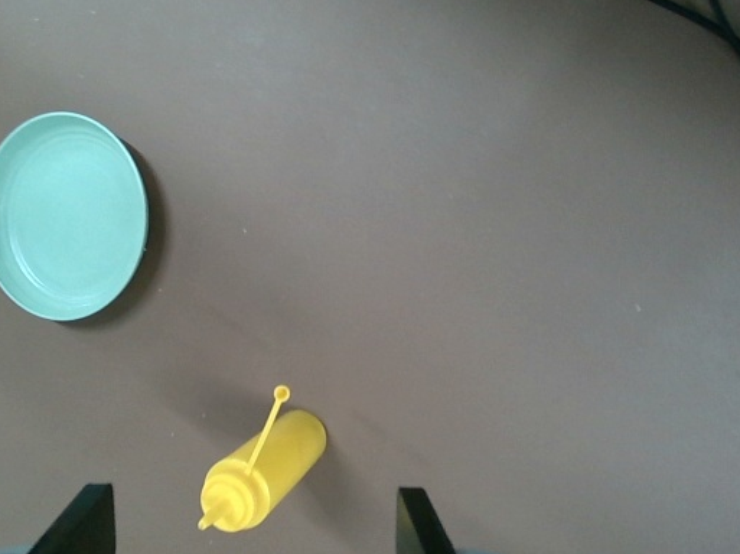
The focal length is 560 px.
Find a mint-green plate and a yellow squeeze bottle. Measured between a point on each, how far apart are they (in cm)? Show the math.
Mint-green plate: pixel (64, 217), depth ≈ 55.5 cm
Yellow squeeze bottle: pixel (266, 475), depth ≈ 36.3 cm
Difference across the image ≈ 29.0 cm
Depth difference = 55.5 - 36.3 = 19.2 cm
Distance = sqrt(difference across the image^2 + depth difference^2) = sqrt(29.0^2 + 19.2^2) = 34.8 cm
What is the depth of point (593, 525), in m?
0.421
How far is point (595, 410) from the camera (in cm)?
41.6
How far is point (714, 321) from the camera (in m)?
0.387
